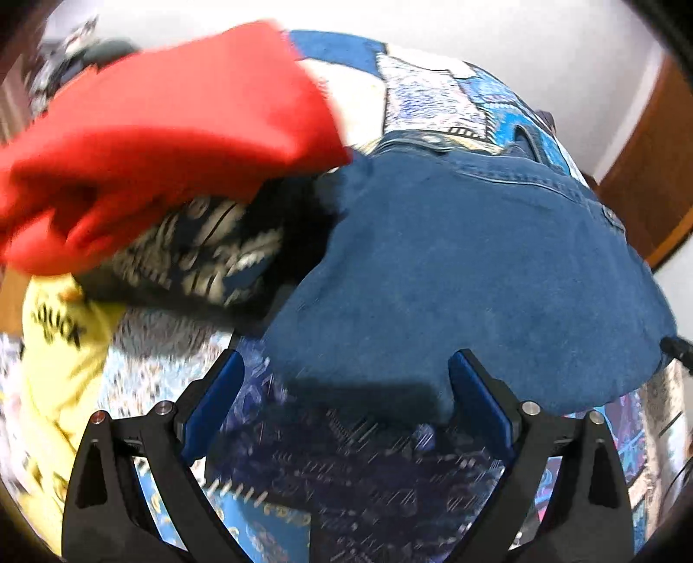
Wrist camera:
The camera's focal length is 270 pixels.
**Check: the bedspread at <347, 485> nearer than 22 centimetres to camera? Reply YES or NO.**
YES

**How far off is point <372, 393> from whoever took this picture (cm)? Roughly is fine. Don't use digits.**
twelve centimetres

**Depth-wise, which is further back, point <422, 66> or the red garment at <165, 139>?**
point <422, 66>

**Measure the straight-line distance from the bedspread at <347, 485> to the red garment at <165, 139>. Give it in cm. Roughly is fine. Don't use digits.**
seventeen centimetres

